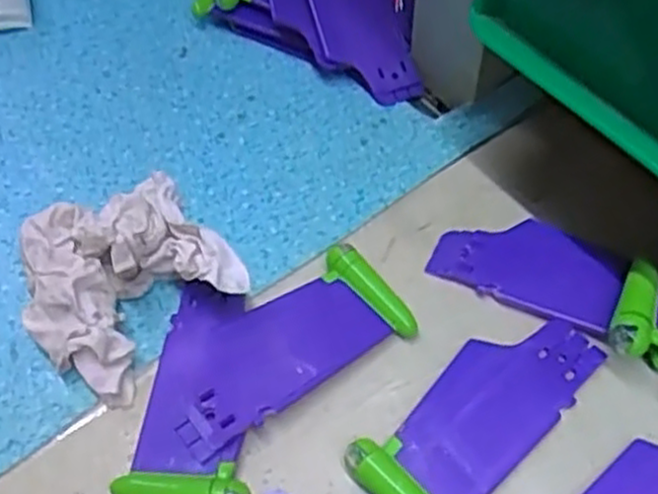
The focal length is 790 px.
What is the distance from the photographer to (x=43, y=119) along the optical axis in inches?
13.64

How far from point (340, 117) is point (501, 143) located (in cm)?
6.9

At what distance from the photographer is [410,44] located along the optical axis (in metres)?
0.357

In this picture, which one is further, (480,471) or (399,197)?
(399,197)

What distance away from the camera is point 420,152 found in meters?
0.333

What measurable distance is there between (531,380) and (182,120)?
0.185m

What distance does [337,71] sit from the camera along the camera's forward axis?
35.3cm

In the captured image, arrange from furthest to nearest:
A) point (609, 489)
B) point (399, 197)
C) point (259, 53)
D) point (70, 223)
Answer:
point (259, 53)
point (399, 197)
point (70, 223)
point (609, 489)

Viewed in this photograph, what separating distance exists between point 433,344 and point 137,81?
0.186 meters

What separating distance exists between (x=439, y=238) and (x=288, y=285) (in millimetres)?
62

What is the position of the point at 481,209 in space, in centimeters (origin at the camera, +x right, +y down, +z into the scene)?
(6.0, -1.5, 31.4)

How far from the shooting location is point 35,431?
261 mm

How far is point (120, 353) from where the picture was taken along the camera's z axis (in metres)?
0.267

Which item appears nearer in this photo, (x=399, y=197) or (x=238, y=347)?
(x=238, y=347)

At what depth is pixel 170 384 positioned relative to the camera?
0.873ft

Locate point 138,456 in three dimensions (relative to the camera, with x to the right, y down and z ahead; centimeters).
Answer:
(-6.2, 6.8, 25.1)

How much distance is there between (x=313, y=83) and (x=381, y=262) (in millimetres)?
101

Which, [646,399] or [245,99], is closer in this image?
[646,399]

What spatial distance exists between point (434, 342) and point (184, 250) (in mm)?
94

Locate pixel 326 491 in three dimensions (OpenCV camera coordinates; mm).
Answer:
(-1, 79, 253)

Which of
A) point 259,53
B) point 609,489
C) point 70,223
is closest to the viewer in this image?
point 609,489

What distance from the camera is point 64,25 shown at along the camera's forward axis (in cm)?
38.3

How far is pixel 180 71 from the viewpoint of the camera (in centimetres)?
36.8
